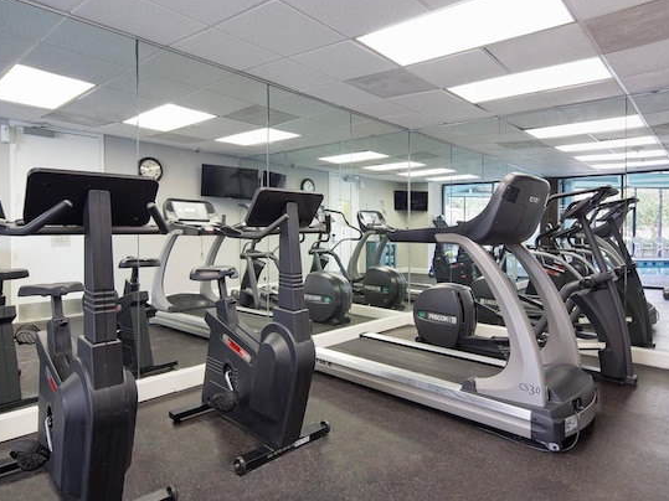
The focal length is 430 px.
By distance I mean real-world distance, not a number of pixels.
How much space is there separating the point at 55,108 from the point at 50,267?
4.20 ft

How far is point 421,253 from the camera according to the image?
7.22 metres

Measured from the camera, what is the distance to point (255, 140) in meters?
4.48

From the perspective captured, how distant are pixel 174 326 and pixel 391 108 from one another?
350cm

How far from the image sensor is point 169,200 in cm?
369

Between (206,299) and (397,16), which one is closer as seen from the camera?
(397,16)

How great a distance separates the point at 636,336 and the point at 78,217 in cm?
457

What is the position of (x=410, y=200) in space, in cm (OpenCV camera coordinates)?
(118, -78, 661)

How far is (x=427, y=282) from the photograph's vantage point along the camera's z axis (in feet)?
22.0

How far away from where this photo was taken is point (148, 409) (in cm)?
304

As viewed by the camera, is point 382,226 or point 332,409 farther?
point 382,226

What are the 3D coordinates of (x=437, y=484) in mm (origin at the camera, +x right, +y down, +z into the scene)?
(497, 1122, 2045)

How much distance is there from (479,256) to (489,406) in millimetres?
900

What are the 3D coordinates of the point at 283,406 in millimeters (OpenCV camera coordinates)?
(-266, 827, 2311)

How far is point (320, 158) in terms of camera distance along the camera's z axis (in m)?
5.66

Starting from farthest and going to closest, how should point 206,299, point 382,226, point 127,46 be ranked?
point 382,226
point 206,299
point 127,46

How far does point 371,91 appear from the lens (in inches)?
178

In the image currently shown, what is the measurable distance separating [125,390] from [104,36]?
9.15ft

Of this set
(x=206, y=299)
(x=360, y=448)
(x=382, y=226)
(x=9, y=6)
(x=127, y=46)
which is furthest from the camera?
(x=382, y=226)

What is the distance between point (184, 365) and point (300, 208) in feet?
6.58

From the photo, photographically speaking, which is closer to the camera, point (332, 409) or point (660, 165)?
point (332, 409)

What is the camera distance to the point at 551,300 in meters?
2.79

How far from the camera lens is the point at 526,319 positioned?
249 centimetres
